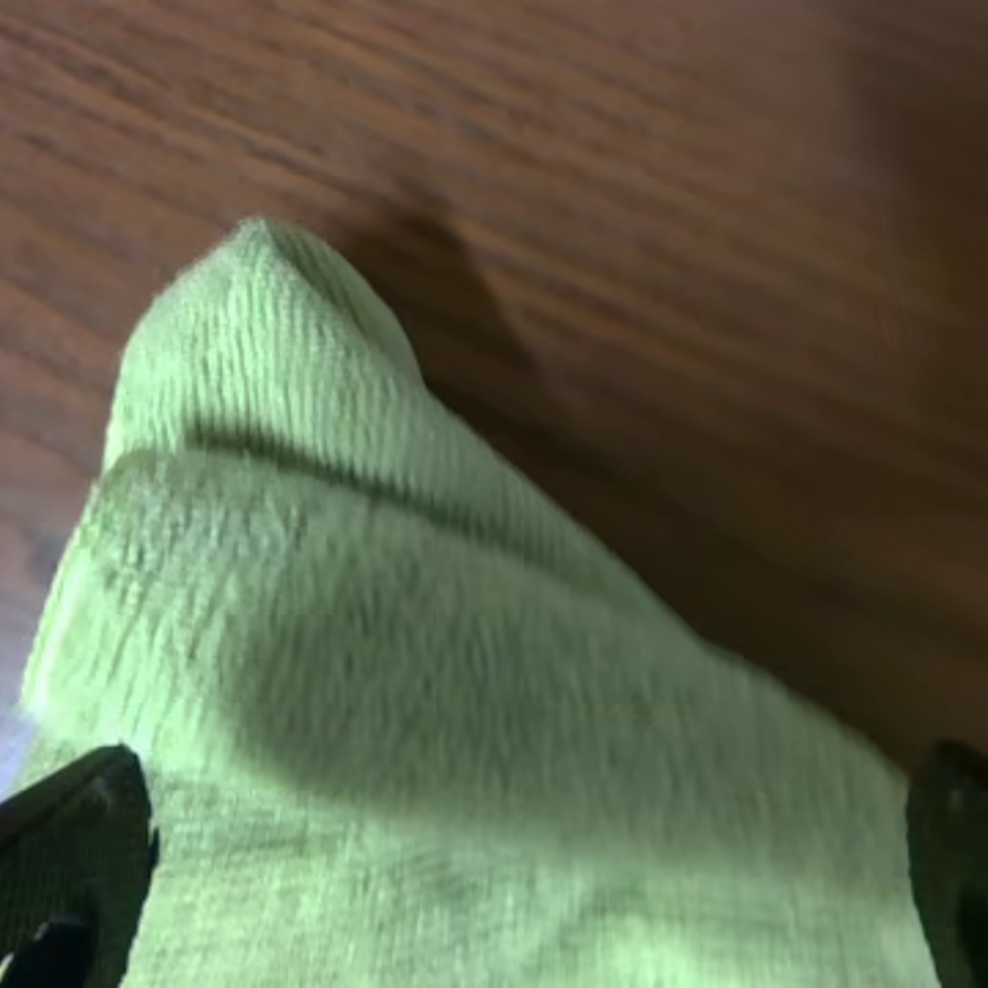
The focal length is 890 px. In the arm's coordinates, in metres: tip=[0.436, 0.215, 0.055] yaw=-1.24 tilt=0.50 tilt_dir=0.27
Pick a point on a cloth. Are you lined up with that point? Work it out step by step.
Cloth: pixel (498, 794)
Where the gripper would land: (507, 746)
Error right in the picture ~ -0.001 m
Error up in the picture ~ -0.007 m
Picture right, in the arm's axes = (cos(yaw), sin(yaw)) = (cos(-1.24), sin(-1.24)) = (0.325, -0.946)
Picture up, in the arm's axes = (-sin(yaw), cos(yaw)) = (0.946, 0.325)
Move = error right * picture right + error up * picture up = -0.001 * (0.325, -0.946) + (-0.007) * (0.946, 0.325) = (-0.007, -0.001) m
Target = tip + move = (0.436, 0.215) + (-0.007, -0.001) = (0.429, 0.214) m
Distance to move = sqrt((-0.007)**2 + (-0.001)**2) = 0.007 m
Lined up (within 0.02 m)? 0.007 < 0.02, so yes
